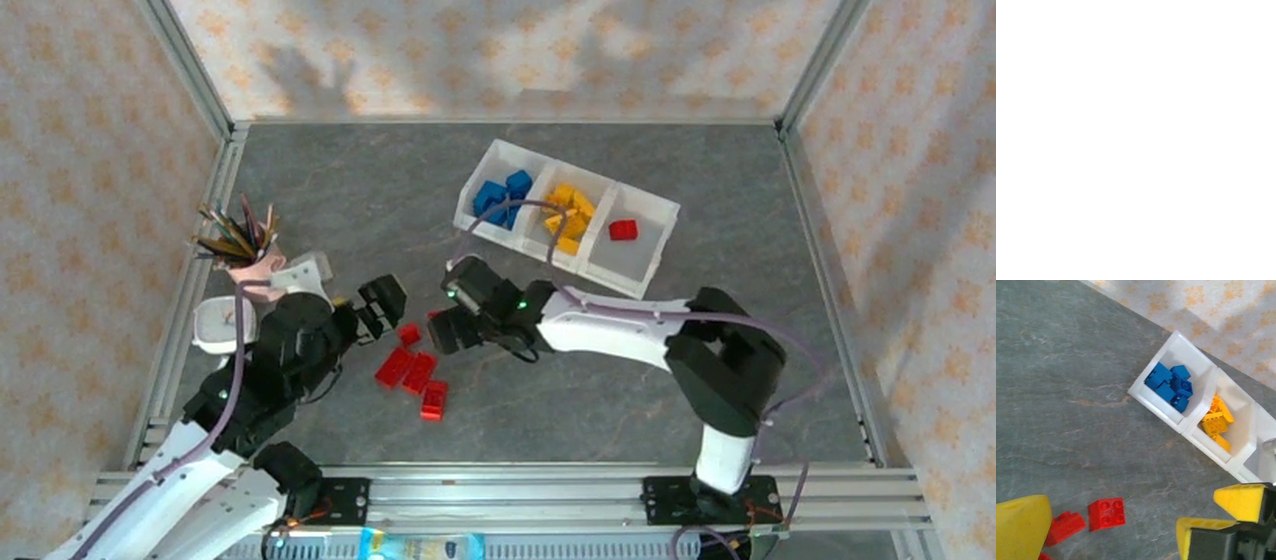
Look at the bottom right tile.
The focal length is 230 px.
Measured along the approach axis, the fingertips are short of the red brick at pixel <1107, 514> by 12.0 cm.
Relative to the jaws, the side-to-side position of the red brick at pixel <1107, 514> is 6.2 cm to the left.
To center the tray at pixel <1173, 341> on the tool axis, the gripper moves 2.2 cm to the right and 1.4 cm up.
